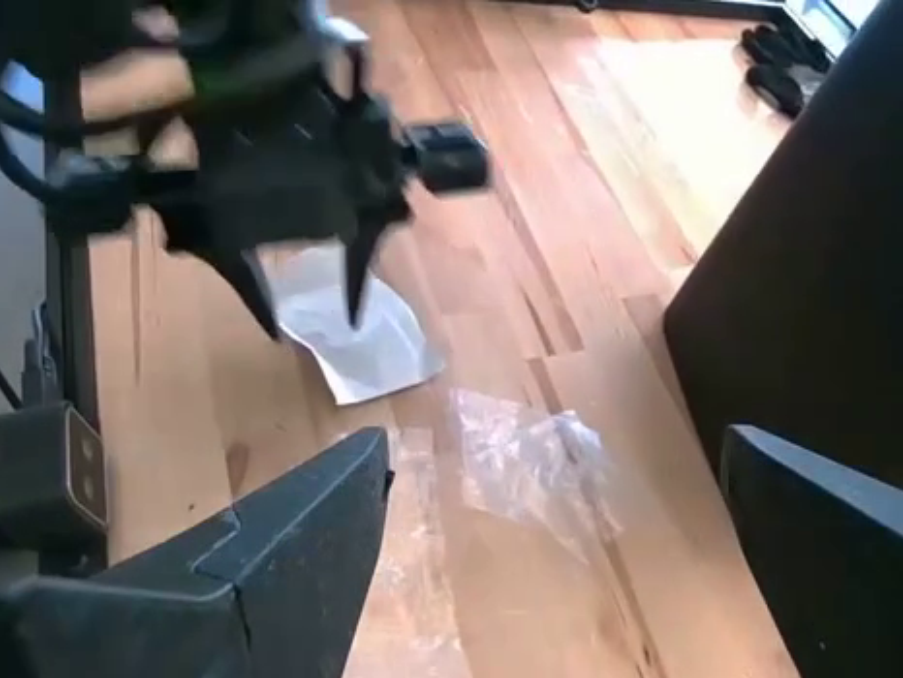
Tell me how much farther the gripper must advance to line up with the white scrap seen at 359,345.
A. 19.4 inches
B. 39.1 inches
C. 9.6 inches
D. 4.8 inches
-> C.
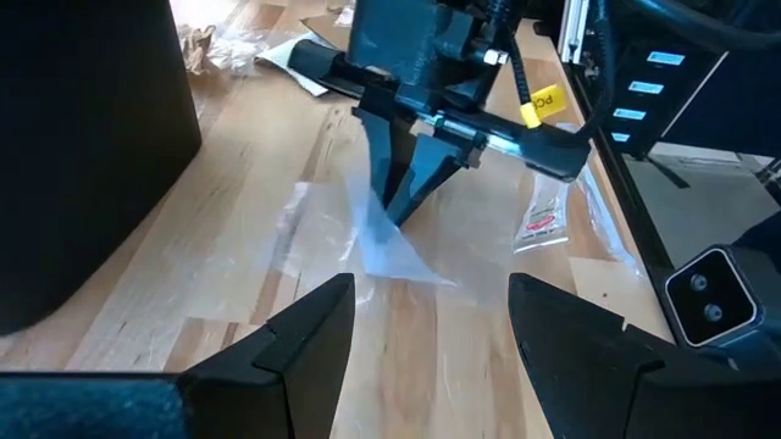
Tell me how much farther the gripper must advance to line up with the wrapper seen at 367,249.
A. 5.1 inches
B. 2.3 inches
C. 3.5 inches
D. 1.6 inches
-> A.
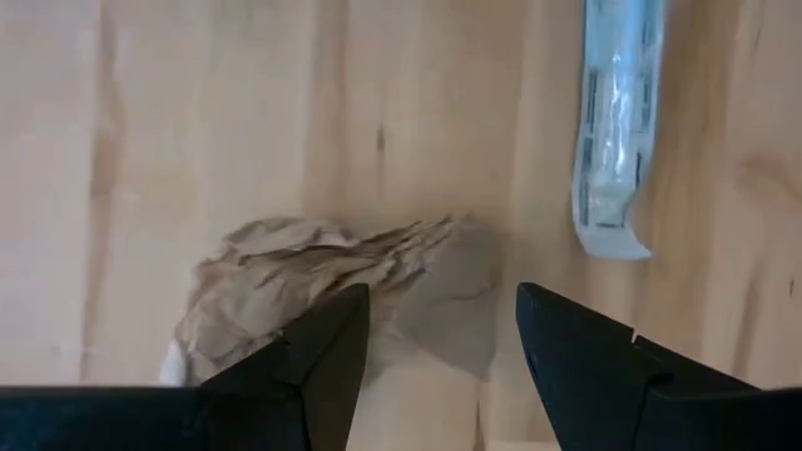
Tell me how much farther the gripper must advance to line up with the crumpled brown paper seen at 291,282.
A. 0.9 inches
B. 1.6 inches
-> B.
